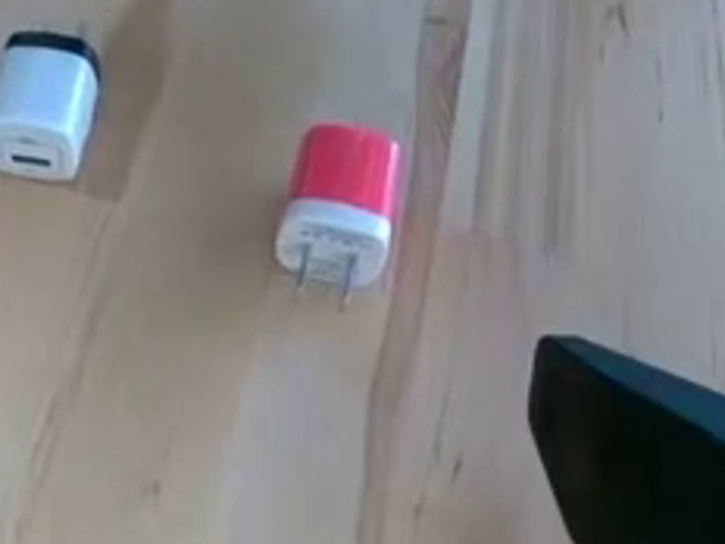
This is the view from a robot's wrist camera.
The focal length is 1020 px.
[request] depth of the surface at (426, 282)
[centimetres]
[reply] 30.6 centimeters
[request] Please report the distance between the lens and the surface at (651, 32). [centimetres]
[reply] 37.3 centimeters
[request] The surface at (85, 123) — depth (centimetres)?
[reply] 29.1 centimeters
[request] Range to the surface at (623, 114) (centimetres)?
[reply] 35.1 centimeters
[request] Camera-to-surface at (423, 520) range (centimetres)?
[reply] 27.1 centimeters
[request] Estimate the camera's range to the surface at (614, 107). [centimetres]
[reply] 35.2 centimeters
